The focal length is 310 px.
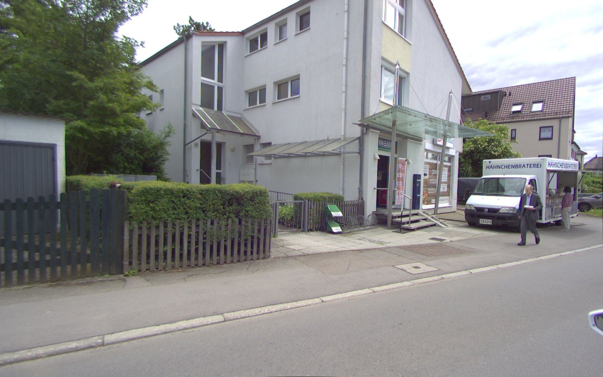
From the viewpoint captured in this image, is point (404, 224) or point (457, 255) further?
point (404, 224)

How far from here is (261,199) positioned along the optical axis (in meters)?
5.99

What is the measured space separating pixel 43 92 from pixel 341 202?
1181cm

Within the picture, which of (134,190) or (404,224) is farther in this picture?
(404,224)

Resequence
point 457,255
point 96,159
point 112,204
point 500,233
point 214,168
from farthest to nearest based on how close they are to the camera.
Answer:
1. point 214,168
2. point 96,159
3. point 500,233
4. point 457,255
5. point 112,204

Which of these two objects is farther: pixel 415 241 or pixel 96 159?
pixel 96 159

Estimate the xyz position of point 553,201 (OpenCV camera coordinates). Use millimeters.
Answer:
(10165, 431, 12582)

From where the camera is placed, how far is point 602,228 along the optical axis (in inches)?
500

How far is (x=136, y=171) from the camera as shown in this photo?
12.0 m

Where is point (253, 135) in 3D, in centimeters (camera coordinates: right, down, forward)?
(-249, -260, 1523)

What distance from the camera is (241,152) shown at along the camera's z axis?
16258 millimetres

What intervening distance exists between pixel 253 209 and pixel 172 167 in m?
11.3

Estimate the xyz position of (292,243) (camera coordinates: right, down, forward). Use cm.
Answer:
(-27, 118, 725)

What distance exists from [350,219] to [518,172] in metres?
6.92

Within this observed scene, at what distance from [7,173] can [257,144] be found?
9522 mm

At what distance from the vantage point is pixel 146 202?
517 cm

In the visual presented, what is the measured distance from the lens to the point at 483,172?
1343 cm

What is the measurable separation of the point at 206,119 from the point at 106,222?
968 cm

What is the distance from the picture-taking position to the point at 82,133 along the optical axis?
9.43 metres

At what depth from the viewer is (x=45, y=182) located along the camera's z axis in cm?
766

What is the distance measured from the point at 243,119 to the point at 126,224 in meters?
11.6

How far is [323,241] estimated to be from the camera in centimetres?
775

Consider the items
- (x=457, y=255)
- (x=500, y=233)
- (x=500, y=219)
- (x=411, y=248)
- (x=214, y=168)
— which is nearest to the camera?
(x=457, y=255)
